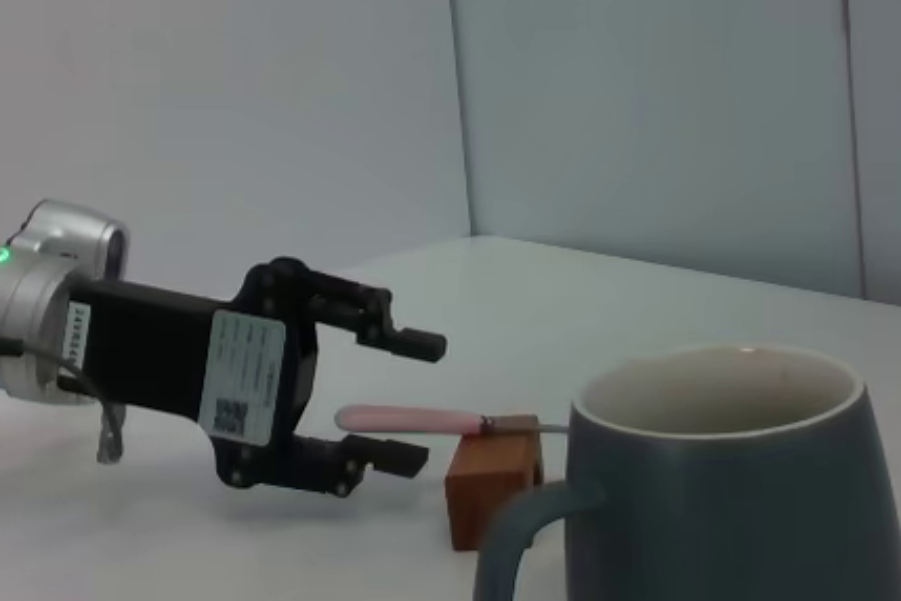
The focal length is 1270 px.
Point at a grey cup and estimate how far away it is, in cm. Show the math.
Location: (725, 501)
Edge pixels: (494, 523), (897, 523)
Size in the image = 897 - 494 = 403 px
Actual size ≈ 10.6 cm
Distance from the camera = focal length * actual size / size in the image = 1270 * 10.6 / 403 = 33.4 cm
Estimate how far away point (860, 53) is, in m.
0.754
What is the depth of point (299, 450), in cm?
50.7
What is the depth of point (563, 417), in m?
0.612
